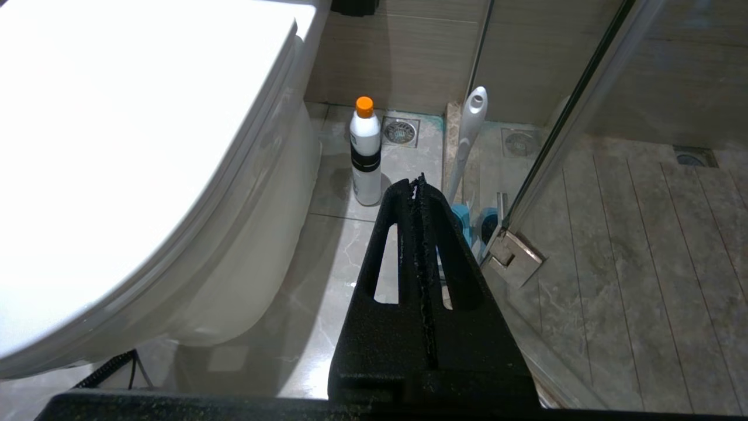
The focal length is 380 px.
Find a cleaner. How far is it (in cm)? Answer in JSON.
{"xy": [366, 153], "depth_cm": 75.1}
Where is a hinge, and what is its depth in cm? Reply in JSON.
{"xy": [514, 252], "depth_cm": 47.2}
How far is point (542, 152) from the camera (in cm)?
36.8
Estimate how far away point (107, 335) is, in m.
0.36
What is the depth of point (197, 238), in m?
0.39
